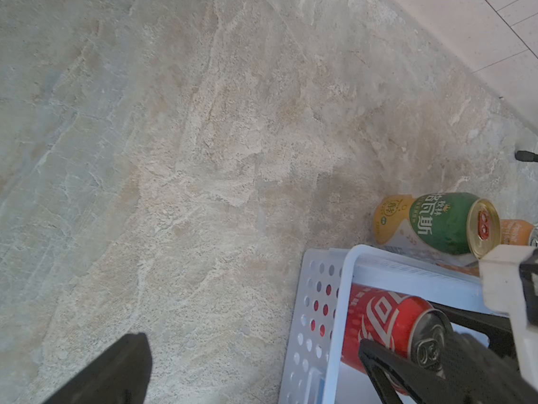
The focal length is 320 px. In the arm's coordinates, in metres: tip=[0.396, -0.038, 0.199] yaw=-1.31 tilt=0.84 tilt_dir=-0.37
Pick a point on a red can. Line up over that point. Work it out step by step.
Red can: pixel (389, 318)
Where the gripper would land: (168, 270)
Error right in the image: about 0.134 m
Error up in the image: about -0.032 m
Image right, in the arm's axes = (cos(yaw), sin(yaw)) = (cos(-1.31), sin(-1.31)) = (0.258, -0.966)
Image up, in the arm's axes = (-sin(yaw), cos(yaw)) = (0.966, 0.258)
Move = error right * image right + error up * image up = 0.134 * (0.258, -0.966) + (-0.032) * (0.966, 0.258) = (0.004, -0.138) m
New position = tip + move = (0.396, -0.038) + (0.004, -0.138) = (0.400, -0.176) m
Distance to move = sqrt(0.004^2 + (-0.138)^2) = 0.138 m
Lined up before moving (within 0.02 m)? 0.138 >= 0.02, so no
